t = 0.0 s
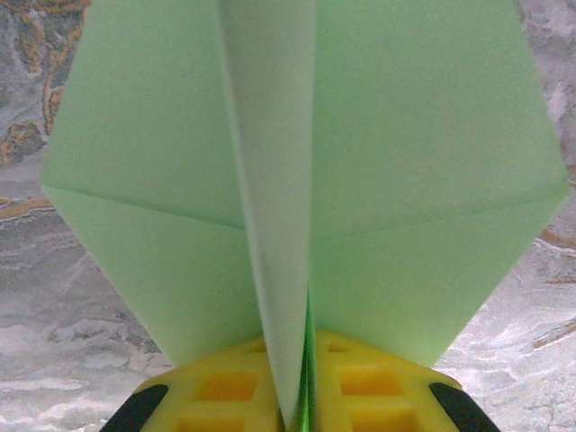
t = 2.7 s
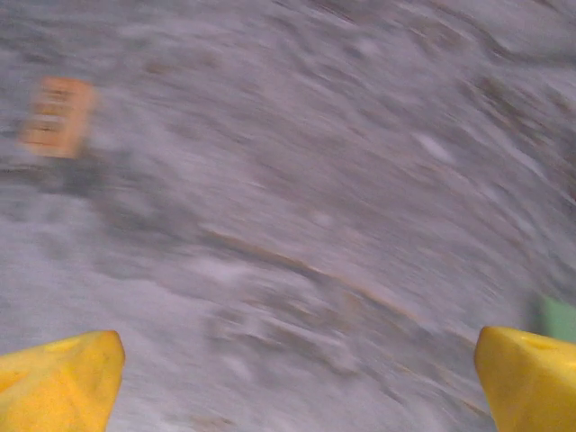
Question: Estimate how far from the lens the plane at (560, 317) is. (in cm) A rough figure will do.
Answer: 25 centimetres

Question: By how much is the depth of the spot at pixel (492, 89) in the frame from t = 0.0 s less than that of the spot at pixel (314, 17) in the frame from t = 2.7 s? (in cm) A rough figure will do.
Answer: 25 centimetres

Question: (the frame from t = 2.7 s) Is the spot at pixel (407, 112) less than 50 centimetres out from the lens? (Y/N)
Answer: Y

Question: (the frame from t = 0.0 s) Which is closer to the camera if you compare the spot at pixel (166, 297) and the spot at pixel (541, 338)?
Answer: the spot at pixel (166, 297)

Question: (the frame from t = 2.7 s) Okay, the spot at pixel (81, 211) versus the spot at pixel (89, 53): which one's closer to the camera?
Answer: the spot at pixel (81, 211)

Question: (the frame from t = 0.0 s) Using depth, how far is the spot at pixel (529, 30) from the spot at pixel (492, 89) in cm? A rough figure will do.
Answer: 3 centimetres

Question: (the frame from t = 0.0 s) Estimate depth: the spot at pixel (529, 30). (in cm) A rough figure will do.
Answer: 9 centimetres

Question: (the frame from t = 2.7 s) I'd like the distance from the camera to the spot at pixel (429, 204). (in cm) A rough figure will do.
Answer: 27 centimetres

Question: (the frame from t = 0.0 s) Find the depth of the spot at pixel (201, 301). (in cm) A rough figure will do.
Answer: 8 centimetres

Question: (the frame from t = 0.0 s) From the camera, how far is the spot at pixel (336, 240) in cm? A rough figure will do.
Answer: 7 centimetres

